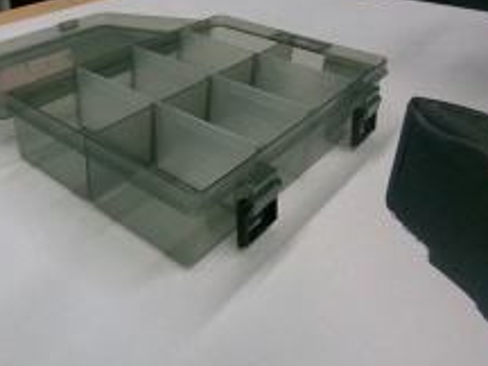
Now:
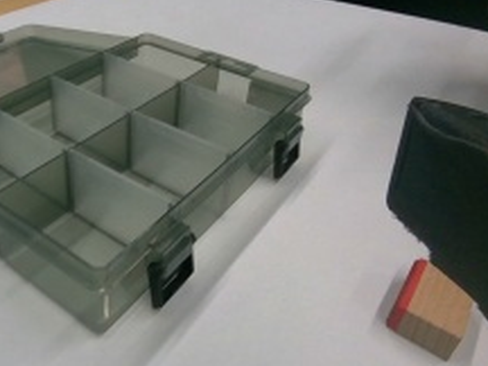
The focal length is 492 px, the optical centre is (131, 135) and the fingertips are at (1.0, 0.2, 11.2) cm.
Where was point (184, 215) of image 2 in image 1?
[270, 160]
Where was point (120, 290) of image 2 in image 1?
[208, 229]
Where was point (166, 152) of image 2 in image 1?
[246, 112]
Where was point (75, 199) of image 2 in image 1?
[159, 152]
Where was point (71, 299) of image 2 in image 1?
[160, 236]
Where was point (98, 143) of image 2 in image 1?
[181, 101]
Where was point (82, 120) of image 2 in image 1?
[162, 86]
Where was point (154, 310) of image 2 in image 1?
[240, 250]
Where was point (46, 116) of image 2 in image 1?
[127, 82]
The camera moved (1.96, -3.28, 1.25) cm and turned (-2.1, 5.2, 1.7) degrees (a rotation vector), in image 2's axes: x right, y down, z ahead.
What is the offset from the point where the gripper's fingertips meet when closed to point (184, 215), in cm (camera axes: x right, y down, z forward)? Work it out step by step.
Match in image 1: (270, 160)
Lens distortion: small
Corrected for the turn = (270, 160) rotated by (2.1, -5.2, -1.7) degrees = (223, 138)
Shift in y = 138 − 215 = -77 px
Pixels from centre = 138 − 135 = 3 px
Depth = (focal length × move down − pixels from centre × move ahead) ÷ shift = (492 × (-3.28) − 3 × 1.25) ÷ (-77) = (-1613.76 − 3.75) ÷ (-77) = -1617.51 ÷ (-77) = 21.0 cm
Right of the camera = (x − centre x) × depth ÷ focal length = (184 − 131) × 21.0 ÷ 492 = 2.3 cm
Down from the camera = (y − centre y) × depth ÷ focal length = (215 − 135) × 21.0 ÷ 492 = 3.4 cm
From the fingertips = (right, down, depth) − fingertips = (2.3, 3.4, 21.0) − (1.0, 0.2, 11.2) = (1.3, 3.2, 9.8) cm
Is that point where the fingertips would close? no
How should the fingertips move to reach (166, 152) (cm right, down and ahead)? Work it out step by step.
Match in image 1: (246, 112)
Lens distortion: small
Corrected for the turn = (246, 112) rotated by (2.1, -5.2, -1.7) degrees = (199, 92)
Shift in y = 92 − 152 = -60 px
Pixels from centre = 92 − 135 = -43 px
Depth = (focal length × move down − pixels from centre × move ahead) ÷ shift = (492 × (-3.28) − (-43) × 1.25) ÷ (-60) = (-1613.76 − (-53.75)) ÷ (-60) = -1560.01 ÷ (-60) = 26.0 cm
Right of the camera = (x − centre x) × depth ÷ focal length = (166 − 131) × 26.0 ÷ 492 = 1.8 cm
Down from the camera = (y − centre y) × depth ÷ focal length = (152 − 135) × 26.0 ÷ 492 = 0.9 cm
From the fingertips = (right, down, depth) − fingertips = (1.8, 0.9, 26.0) − (1.0, 0.2, 11.2) = (0.8, 0.7, 14.8) cm
Is that point where the fingertips would close? no
